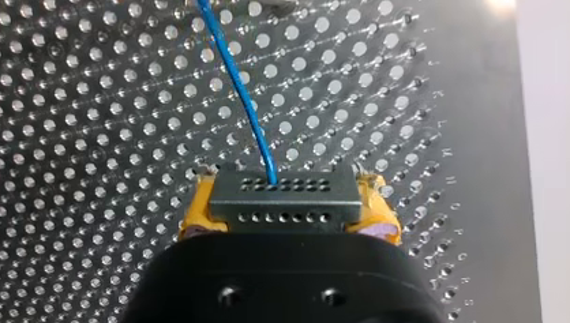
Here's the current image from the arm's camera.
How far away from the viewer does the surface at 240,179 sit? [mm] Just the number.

125

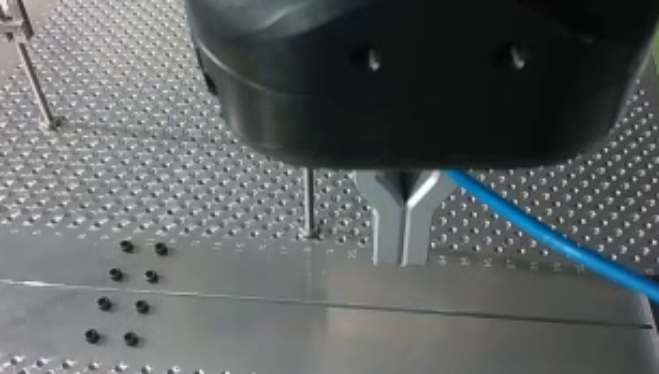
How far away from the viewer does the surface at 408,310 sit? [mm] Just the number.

534

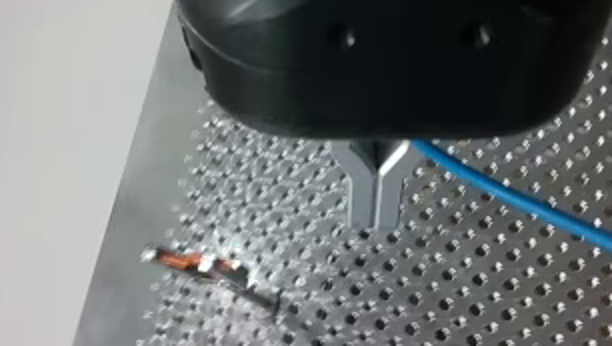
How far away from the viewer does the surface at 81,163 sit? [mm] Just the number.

490

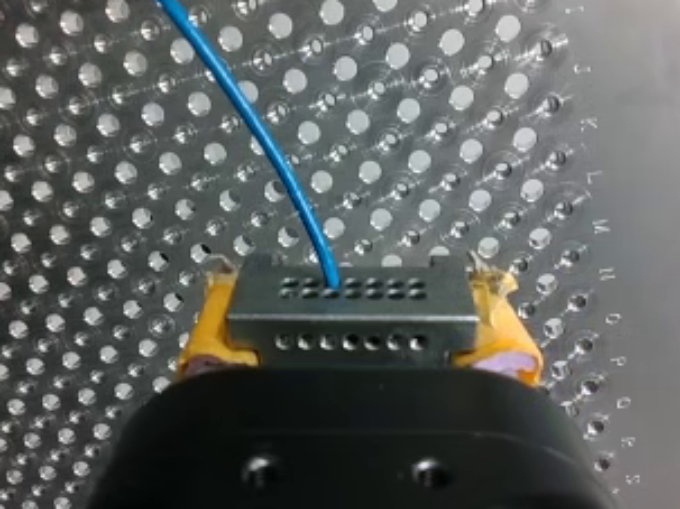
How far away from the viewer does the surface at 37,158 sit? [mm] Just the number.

287

